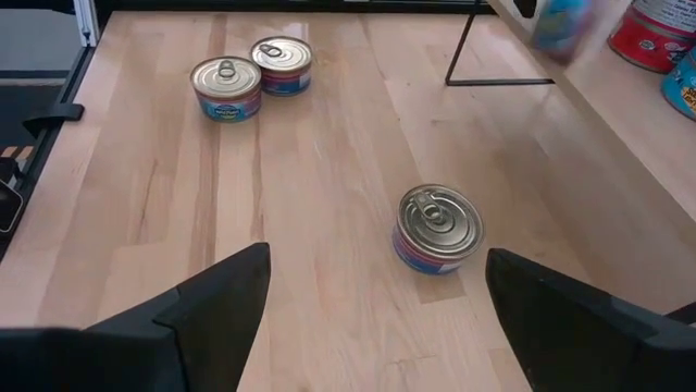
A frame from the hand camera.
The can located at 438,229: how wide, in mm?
89 millimeters

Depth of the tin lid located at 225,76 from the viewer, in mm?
439 millimeters

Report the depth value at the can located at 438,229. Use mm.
334 millimeters

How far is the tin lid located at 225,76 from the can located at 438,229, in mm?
320 millimeters

